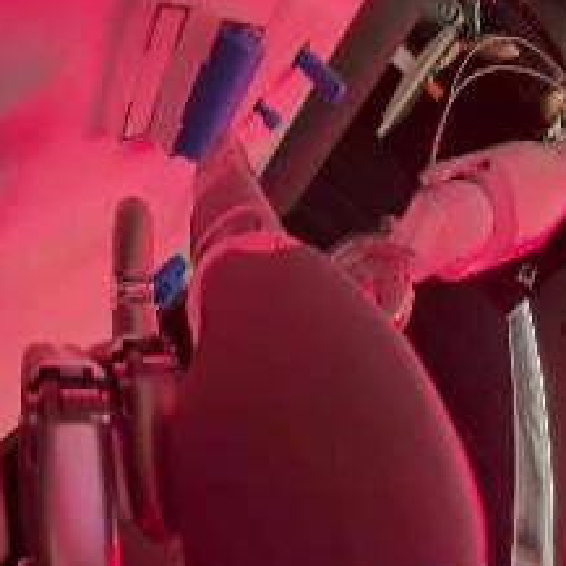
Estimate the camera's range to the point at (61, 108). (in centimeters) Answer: 11.3 cm
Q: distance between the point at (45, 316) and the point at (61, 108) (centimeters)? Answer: 13.0 cm
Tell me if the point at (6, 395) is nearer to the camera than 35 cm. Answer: yes
